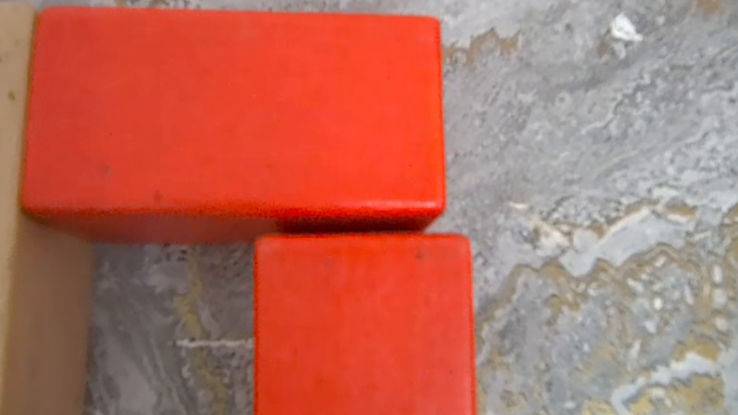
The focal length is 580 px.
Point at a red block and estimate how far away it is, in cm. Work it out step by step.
Pixel: (211, 125)
Endpoints: (27, 122), (442, 133)
Apparent size = √((442 - 27)² + (133 - 122)²) = 415 px
Real size ≈ 5.9 cm
Distance = focal length × real size / apparent size = 580 × 5.9 / 415 = 8.2 cm
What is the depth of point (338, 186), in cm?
8.2
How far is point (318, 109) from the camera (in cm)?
8.3
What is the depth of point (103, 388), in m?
0.101
